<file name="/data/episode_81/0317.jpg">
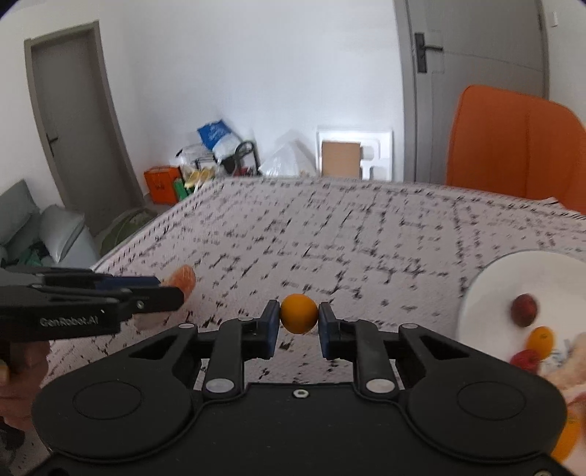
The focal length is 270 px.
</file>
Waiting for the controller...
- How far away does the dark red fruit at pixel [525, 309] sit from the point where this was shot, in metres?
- about 0.148 meters
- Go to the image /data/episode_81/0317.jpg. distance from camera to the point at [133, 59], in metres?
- about 1.674 meters
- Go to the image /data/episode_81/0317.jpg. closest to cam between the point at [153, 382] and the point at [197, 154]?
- the point at [153, 382]
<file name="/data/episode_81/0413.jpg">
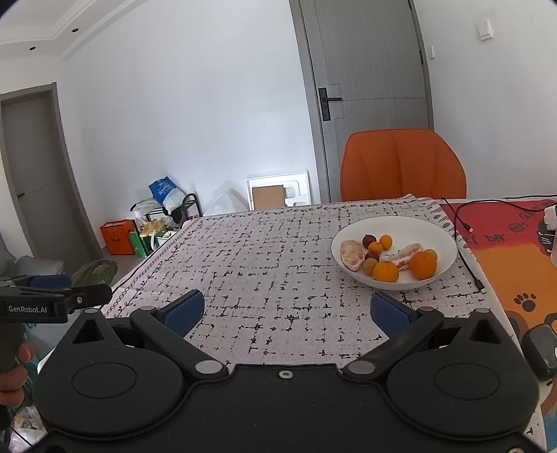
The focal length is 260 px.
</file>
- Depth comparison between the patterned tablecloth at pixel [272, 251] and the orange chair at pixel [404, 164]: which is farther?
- the orange chair
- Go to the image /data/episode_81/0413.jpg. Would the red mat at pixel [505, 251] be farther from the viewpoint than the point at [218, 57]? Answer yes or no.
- no
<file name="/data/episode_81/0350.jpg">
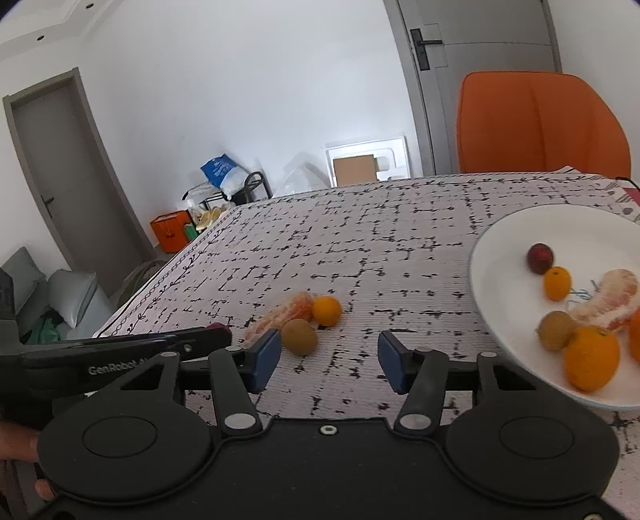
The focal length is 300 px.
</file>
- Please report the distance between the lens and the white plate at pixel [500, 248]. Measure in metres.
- about 0.209 meters
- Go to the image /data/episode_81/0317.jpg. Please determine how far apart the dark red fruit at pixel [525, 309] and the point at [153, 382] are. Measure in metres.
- about 0.224 meters
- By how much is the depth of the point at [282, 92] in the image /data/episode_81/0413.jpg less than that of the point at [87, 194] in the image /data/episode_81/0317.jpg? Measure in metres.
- 0.271 meters
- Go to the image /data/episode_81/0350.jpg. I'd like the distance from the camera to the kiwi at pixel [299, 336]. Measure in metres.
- about 0.209 meters
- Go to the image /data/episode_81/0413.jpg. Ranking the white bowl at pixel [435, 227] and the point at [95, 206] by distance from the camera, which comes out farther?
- the point at [95, 206]
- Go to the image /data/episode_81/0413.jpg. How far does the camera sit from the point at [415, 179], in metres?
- about 0.839 meters
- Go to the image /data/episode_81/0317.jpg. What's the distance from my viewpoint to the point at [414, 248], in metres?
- about 0.257 meters
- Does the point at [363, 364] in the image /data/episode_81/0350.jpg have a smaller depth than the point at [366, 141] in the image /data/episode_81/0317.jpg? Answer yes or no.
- yes
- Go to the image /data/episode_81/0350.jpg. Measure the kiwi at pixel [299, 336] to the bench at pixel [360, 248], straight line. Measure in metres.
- about 0.130 meters
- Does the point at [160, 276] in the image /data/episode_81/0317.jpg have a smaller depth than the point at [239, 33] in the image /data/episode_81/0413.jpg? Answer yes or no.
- yes
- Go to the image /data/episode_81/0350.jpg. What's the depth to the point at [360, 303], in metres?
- about 0.244 meters
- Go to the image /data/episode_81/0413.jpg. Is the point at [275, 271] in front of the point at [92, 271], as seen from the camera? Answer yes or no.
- yes
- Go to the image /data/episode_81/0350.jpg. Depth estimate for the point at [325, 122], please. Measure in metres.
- about 1.572 meters
